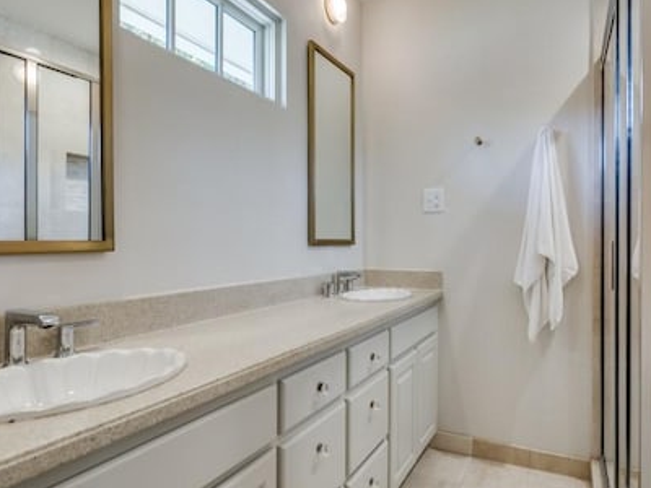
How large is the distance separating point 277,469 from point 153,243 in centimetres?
78

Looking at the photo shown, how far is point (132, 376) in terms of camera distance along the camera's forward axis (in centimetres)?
114

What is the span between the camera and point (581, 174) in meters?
2.02

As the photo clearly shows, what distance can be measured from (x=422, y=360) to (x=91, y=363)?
1467 millimetres

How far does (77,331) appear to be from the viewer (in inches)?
49.3

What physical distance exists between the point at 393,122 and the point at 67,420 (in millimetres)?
2238

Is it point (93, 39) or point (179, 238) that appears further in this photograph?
point (179, 238)

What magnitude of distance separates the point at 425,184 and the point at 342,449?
1542 millimetres

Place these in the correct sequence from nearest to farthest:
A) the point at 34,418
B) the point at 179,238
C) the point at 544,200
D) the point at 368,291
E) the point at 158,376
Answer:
the point at 34,418, the point at 158,376, the point at 179,238, the point at 544,200, the point at 368,291

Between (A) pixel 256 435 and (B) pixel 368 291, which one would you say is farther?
(B) pixel 368 291

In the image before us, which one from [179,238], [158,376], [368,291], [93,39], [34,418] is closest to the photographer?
[34,418]

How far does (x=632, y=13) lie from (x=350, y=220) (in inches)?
62.9

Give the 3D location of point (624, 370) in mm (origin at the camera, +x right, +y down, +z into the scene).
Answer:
(993, 419, 1329)

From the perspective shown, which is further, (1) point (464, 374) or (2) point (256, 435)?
(1) point (464, 374)

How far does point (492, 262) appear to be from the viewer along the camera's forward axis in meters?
2.27

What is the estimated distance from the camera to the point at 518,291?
7.18 feet

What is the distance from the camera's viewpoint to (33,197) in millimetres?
1194

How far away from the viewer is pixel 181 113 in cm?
157

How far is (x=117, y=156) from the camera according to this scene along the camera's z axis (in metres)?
1.38

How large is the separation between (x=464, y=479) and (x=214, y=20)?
234 cm

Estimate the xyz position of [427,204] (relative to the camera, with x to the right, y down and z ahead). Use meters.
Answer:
(0.59, -0.23, 2.45)

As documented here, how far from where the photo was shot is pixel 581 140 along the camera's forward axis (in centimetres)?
203

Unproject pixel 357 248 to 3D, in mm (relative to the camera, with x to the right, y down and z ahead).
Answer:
(203, 25, 2574)
